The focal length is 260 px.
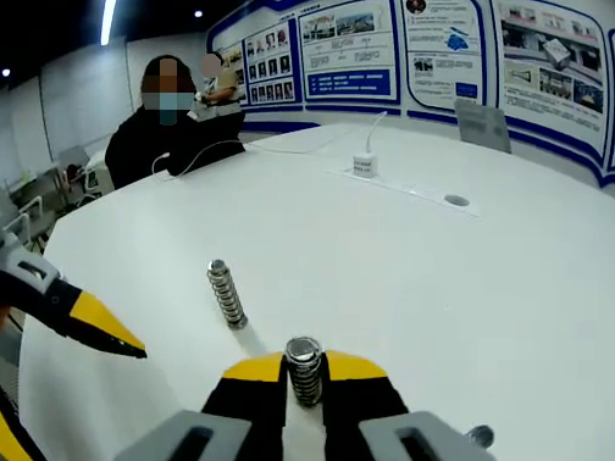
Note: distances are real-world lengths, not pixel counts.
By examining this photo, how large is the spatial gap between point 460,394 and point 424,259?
5.69 inches

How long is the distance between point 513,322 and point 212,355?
238 millimetres

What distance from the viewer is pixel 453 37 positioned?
4.254ft

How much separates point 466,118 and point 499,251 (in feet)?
3.701

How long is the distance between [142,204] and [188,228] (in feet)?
0.668

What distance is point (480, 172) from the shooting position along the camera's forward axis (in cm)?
46.9

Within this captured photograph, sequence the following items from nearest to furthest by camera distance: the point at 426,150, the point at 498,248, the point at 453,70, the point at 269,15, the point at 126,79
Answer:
the point at 498,248, the point at 426,150, the point at 453,70, the point at 269,15, the point at 126,79

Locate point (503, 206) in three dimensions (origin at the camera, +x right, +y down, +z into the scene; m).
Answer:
(0.316, -0.039, 0.325)

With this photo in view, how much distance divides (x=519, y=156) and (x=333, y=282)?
6.764 ft

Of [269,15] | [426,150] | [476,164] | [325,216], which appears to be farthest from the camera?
[269,15]

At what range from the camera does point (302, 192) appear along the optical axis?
0.406 metres

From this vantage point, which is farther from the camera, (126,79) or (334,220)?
(126,79)

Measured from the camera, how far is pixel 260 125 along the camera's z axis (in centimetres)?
356.3

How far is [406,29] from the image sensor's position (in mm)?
1523

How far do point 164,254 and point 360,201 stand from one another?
0.898 feet

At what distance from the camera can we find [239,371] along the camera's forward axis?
0.261ft

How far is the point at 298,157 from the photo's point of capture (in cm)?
59.7

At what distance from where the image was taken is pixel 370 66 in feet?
6.440

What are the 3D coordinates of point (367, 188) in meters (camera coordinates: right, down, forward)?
(0.098, -0.069, 0.406)

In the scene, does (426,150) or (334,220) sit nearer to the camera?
(334,220)

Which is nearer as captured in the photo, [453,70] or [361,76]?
[453,70]

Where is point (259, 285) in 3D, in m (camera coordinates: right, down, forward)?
(-0.043, 0.050, 0.224)

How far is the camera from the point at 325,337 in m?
0.172
